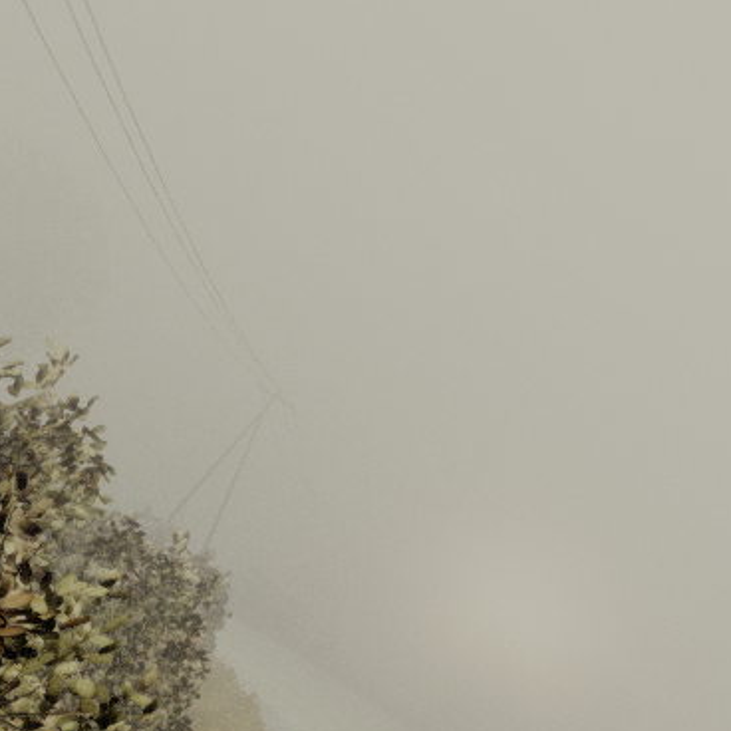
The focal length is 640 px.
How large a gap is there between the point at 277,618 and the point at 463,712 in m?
28.7

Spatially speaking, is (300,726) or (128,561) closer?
(128,561)

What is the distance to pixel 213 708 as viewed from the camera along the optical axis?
14.1m

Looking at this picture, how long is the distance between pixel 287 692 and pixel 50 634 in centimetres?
3123

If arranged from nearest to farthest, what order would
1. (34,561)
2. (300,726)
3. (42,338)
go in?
(34,561)
(300,726)
(42,338)

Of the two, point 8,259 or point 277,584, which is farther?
point 277,584

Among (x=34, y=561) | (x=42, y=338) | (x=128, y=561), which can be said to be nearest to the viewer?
(x=34, y=561)

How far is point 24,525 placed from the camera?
3.32 m

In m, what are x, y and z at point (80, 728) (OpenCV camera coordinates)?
(-1.38, 1.79, 3.24)

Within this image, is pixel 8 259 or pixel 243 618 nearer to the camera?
pixel 8 259

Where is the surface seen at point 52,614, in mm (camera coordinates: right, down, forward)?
(-1341, 1092, 2887)

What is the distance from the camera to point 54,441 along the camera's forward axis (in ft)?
20.9

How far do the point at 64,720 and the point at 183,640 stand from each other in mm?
6160

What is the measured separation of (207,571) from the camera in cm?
1797

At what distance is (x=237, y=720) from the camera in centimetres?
1556
